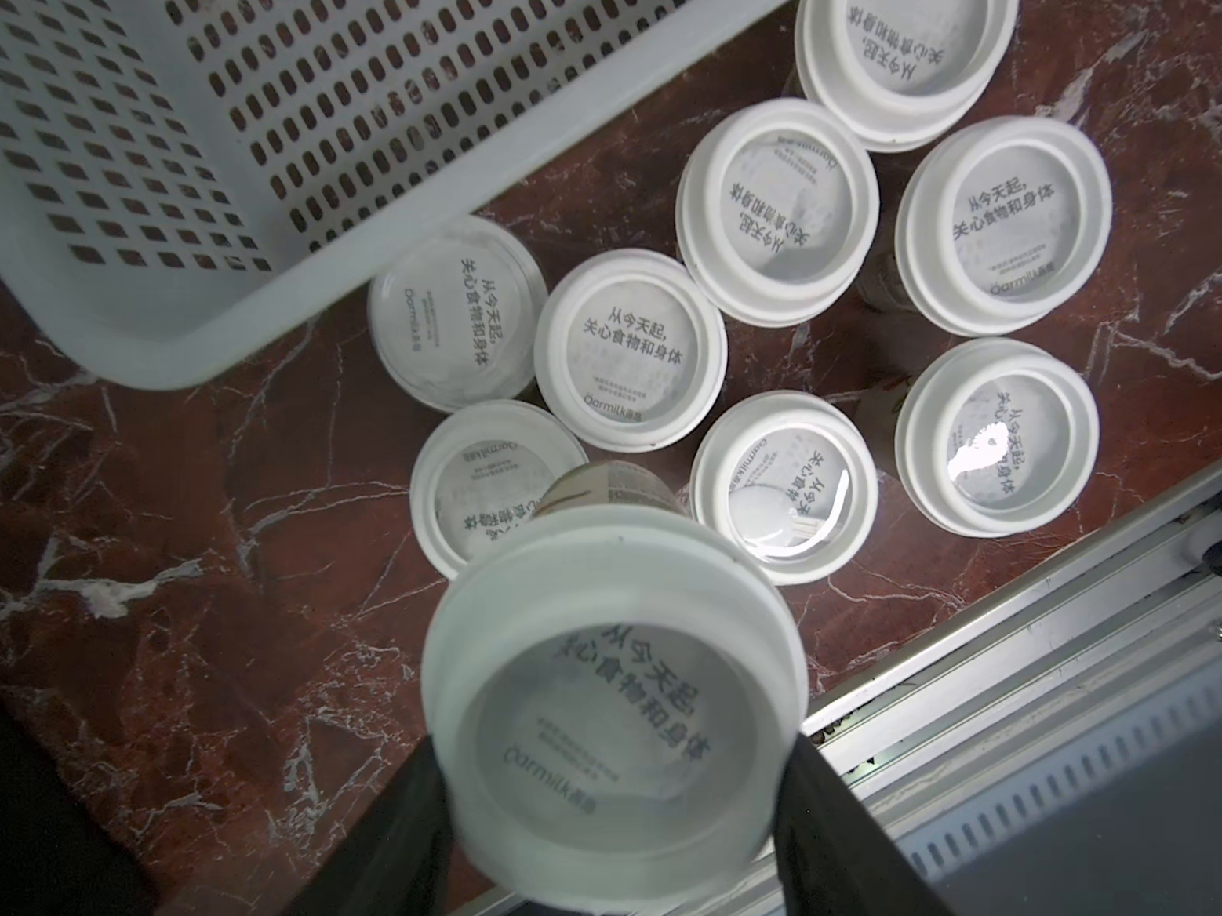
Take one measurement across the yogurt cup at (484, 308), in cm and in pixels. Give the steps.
True size ≈ 6.9 cm
Edges: (390, 373), (539, 271)
Size in the image = √((539 − 390)² + (373 − 271)²) = 181 px
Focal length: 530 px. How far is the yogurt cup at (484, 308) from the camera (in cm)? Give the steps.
Depth = focal length × true size / size in the image = 530 × 6.9 / 181 = 20.2 cm
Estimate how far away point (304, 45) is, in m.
0.239
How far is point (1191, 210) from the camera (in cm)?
26.4
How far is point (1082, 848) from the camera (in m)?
0.309
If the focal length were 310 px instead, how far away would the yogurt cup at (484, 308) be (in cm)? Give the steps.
Depth = focal length × true size / size in the image = 310 × 6.9 / 181 = 11.8 cm
